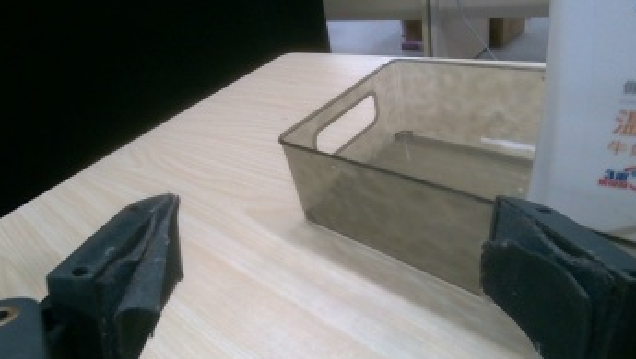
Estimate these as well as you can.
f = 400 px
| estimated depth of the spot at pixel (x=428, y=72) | 35.7 centimetres. |
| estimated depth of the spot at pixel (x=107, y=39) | 121.7 centimetres. |
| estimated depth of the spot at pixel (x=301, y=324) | 25.0 centimetres. |
